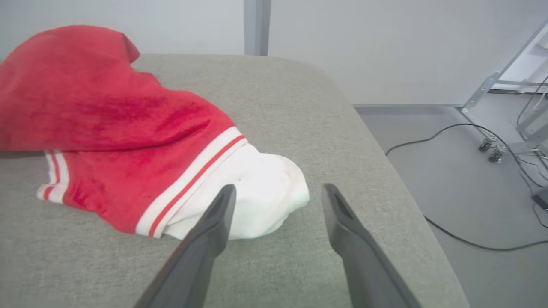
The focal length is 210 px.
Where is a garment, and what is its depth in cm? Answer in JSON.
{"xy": [107, 119], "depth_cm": 15.9}
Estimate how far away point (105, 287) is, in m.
0.139
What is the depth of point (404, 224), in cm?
19.8
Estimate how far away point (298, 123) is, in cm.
26.8
